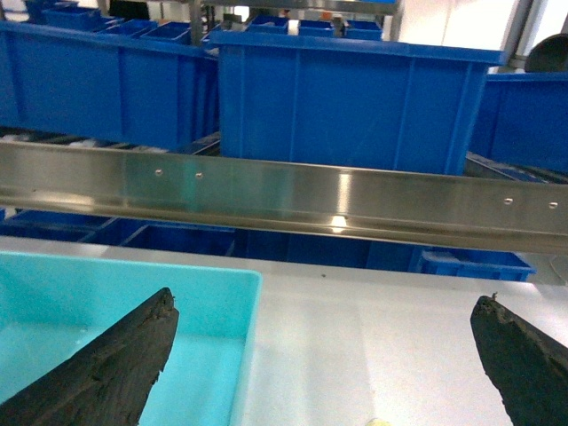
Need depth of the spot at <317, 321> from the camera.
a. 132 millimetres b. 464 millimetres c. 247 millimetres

b.

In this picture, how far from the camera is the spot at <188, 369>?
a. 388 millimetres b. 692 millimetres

a.

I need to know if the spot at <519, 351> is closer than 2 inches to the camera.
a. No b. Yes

a.

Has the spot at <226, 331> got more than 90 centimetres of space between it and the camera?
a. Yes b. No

b.

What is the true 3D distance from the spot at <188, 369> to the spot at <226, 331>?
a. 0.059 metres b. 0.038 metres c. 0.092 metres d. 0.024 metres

a.

